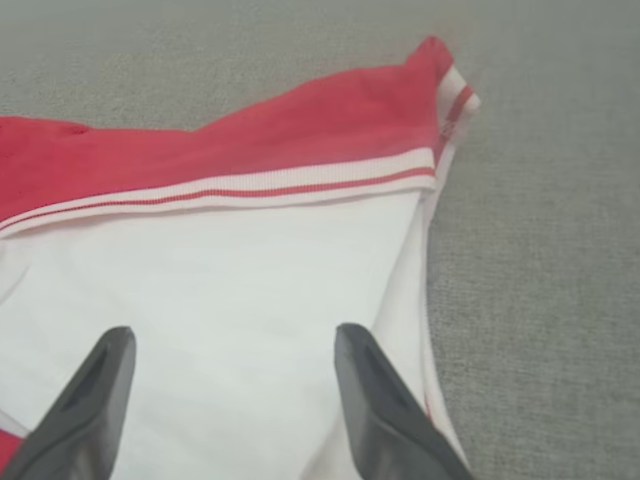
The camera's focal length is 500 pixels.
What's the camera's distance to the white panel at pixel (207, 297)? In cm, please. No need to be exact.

It's 15 centimeters away.

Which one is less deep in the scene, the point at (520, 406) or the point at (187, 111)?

The point at (520, 406).

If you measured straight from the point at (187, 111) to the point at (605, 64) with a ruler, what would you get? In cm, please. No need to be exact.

Around 18 centimeters.

